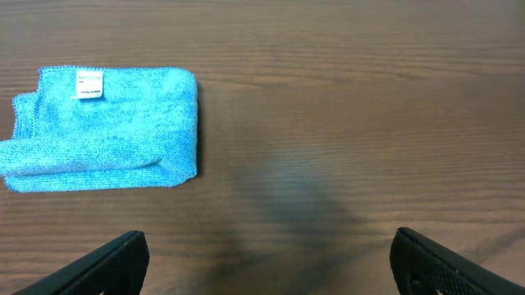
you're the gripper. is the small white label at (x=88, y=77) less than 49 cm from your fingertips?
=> yes
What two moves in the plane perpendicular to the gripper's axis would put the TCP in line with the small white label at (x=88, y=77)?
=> left 16.4 cm and up 2.3 cm
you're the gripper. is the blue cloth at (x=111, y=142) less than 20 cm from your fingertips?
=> yes
